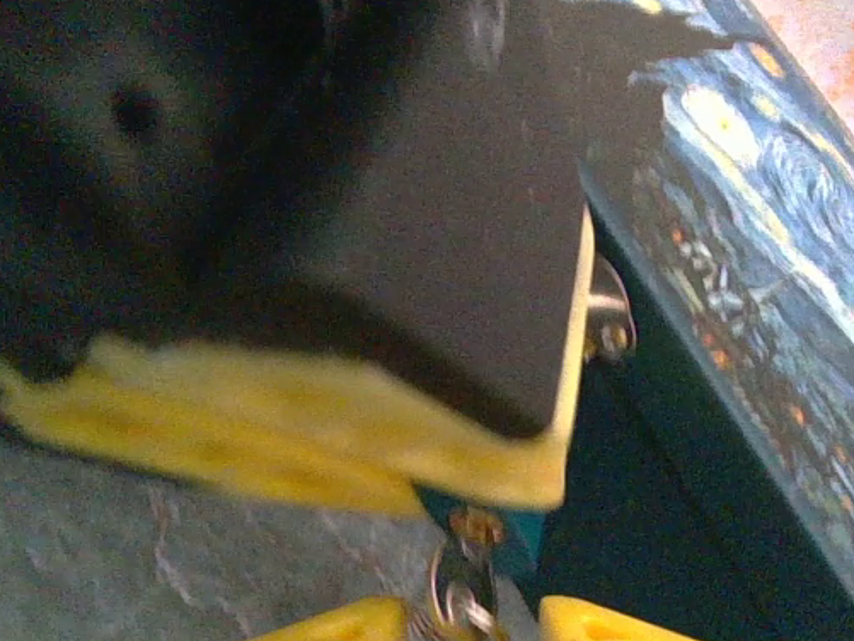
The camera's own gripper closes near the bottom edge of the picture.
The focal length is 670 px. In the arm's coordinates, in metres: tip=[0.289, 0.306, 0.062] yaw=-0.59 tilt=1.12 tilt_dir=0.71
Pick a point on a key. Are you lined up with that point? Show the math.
Key: at (469, 585)
Going straight down, the gripper lands at: (478, 628)
Offset right in the picture ≈ -0.004 m
Offset up in the picture ≈ 0.004 m
Picture right, in the arm's axes = (cos(yaw), sin(yaw)) = (cos(-0.59), sin(-0.59)) = (0.831, -0.556)
Picture up, in the arm's axes = (-sin(yaw), cos(yaw)) = (0.556, 0.831)
Move = offset right × picture right + offset up × picture up = -0.004 × (0.831, -0.556) + 0.004 × (0.556, 0.831) = (-0.001, 0.006) m
Target = tip + move = (0.289, 0.306) + (-0.001, 0.006) = (0.288, 0.312) m
Length of the move = √((-0.001)² + 0.006²) = 0.006 m
Lined up (within 0.02 m)? 0.006 < 0.02, so yes
